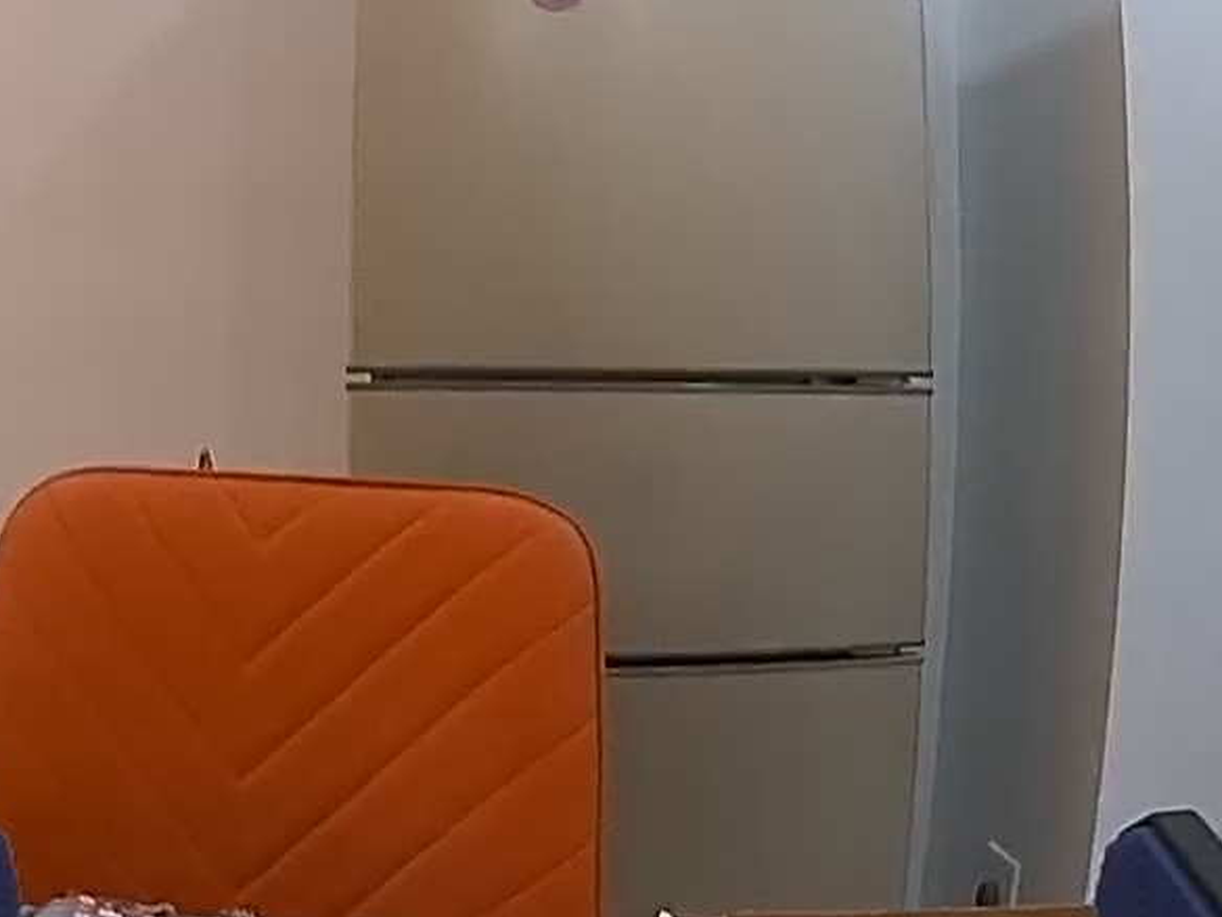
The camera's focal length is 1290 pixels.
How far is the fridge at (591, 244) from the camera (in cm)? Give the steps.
True size ≈ 50.7 cm
Endpoints: (354, 238), (927, 253)
Size in the image = √((927 − 354)² + (253 − 238)²) = 573 px
Depth = focal length × true size ÷ size in the image = 1290 × 50.7 ÷ 573 = 114.1 cm
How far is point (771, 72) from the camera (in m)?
1.098
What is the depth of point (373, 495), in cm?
62.9
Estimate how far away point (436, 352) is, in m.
1.082
